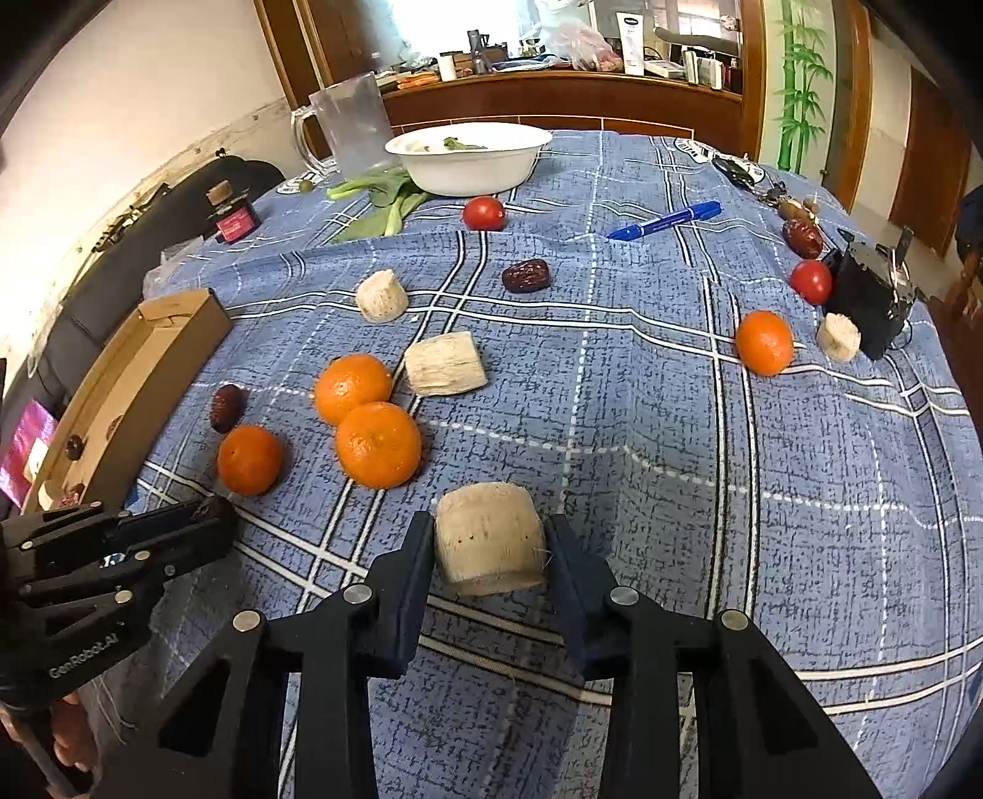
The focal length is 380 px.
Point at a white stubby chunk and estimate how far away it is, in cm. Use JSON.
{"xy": [489, 528], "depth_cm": 10.2}
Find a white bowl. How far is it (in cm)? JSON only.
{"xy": [452, 173], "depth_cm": 26.2}
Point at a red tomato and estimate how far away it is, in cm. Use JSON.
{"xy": [483, 212], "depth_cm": 23.8}
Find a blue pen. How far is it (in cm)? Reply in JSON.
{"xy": [704, 209], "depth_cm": 23.5}
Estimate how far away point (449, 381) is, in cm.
15.8
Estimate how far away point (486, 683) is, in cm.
10.1
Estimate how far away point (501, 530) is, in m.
0.10
